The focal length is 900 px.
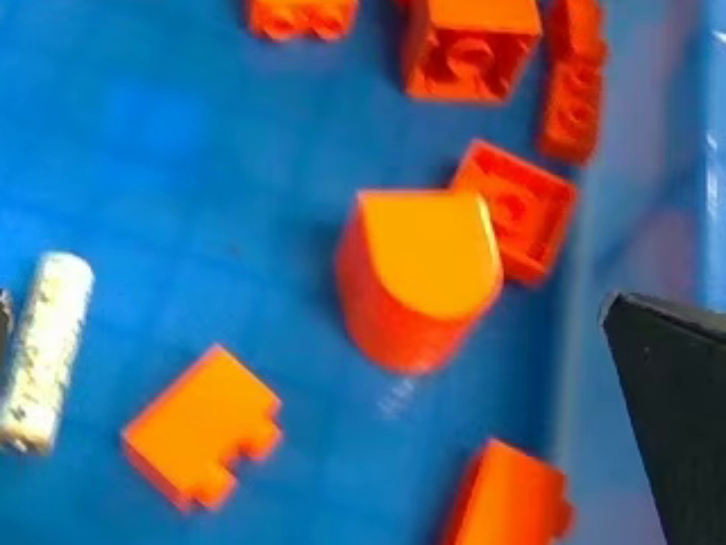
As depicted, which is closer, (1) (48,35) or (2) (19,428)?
(2) (19,428)

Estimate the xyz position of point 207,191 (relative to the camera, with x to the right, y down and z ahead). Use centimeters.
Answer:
(-4.1, -2.1, 23.2)

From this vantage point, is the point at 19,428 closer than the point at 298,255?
Yes

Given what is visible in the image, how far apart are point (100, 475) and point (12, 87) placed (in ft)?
0.374

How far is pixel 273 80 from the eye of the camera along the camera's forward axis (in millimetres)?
256

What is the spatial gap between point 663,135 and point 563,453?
0.078 metres

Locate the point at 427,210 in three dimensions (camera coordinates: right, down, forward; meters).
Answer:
(0.014, -0.014, 0.205)

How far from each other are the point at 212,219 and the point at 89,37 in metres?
0.071

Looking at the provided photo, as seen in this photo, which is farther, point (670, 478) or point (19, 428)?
point (19, 428)

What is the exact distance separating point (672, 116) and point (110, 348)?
0.461 feet

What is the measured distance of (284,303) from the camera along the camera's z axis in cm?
21.9

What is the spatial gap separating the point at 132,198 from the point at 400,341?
7.8 centimetres

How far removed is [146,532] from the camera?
183 millimetres

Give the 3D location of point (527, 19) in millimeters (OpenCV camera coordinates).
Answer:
(43, -67, 247)

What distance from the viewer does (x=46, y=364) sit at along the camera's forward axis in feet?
0.610

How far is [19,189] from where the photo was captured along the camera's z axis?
0.220 metres

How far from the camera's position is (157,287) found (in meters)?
0.214

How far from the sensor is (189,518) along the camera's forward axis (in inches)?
7.35

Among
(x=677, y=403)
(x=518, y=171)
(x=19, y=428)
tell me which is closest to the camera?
(x=677, y=403)

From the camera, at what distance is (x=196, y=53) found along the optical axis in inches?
10.08

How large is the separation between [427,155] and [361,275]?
0.203ft

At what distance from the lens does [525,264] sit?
22.8 centimetres

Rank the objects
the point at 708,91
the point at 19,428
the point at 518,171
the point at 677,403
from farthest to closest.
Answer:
the point at 518,171
the point at 708,91
the point at 19,428
the point at 677,403
